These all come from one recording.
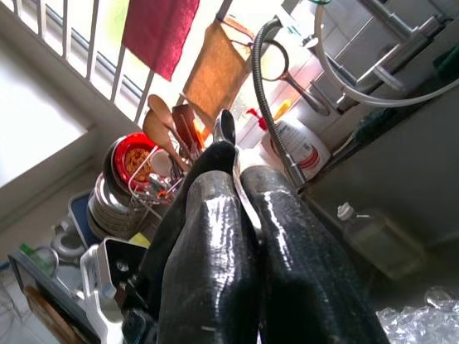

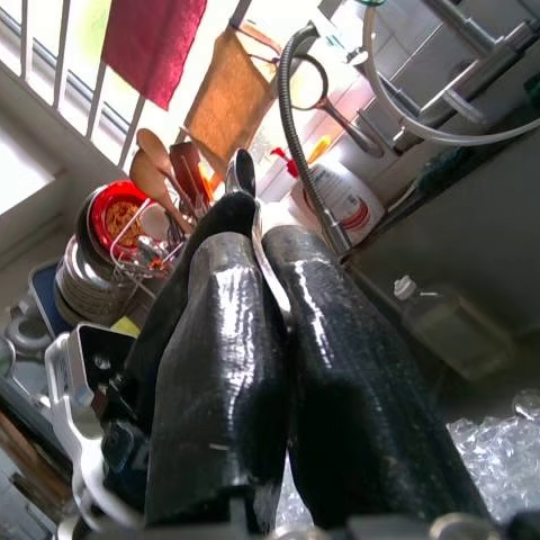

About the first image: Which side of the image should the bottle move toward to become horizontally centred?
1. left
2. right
1. left
